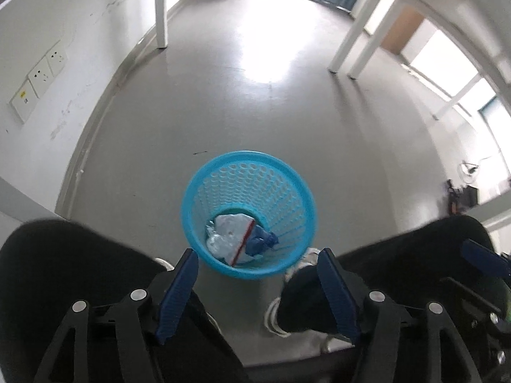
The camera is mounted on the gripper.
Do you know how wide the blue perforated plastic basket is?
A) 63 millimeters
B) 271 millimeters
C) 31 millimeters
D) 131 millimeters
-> B
